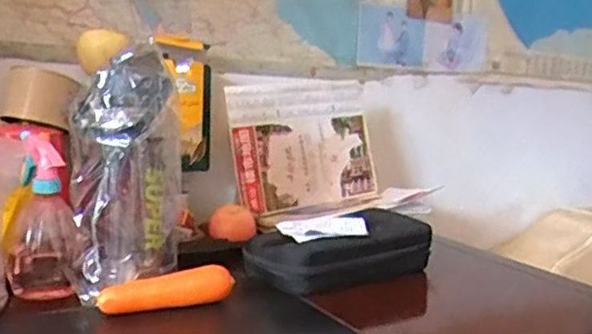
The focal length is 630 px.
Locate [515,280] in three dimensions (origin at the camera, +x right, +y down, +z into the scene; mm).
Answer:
(356, 184, 1023)

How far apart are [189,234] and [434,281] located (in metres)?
0.508

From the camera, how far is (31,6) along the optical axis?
0.994 metres

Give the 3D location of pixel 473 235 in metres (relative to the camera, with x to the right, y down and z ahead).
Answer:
(0.471, 0.182, 1.672)

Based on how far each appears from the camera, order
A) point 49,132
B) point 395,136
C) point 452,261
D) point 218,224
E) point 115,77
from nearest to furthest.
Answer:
point 115,77 < point 49,132 < point 218,224 < point 452,261 < point 395,136

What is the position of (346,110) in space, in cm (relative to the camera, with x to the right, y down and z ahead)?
(9.4, -10.5, 116.8)

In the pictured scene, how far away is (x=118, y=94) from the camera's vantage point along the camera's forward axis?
73.1 centimetres

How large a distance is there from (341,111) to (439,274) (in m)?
0.354

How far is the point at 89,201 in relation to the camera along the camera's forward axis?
742 millimetres

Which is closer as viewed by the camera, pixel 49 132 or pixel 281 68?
pixel 49 132

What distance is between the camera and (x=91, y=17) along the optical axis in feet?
3.432

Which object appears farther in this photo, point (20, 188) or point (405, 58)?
point (405, 58)

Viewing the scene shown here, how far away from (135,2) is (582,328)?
0.914 m

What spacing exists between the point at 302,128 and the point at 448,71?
0.470m

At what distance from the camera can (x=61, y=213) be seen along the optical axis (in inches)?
29.91

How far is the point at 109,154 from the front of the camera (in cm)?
73.0

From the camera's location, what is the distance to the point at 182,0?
1.115 meters

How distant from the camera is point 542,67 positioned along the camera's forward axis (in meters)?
1.618

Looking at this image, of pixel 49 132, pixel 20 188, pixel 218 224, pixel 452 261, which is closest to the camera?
pixel 20 188

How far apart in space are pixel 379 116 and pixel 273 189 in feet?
1.517

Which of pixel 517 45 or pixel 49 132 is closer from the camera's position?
pixel 49 132

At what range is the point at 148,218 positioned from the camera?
759 millimetres

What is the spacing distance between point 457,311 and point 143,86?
2.593ft
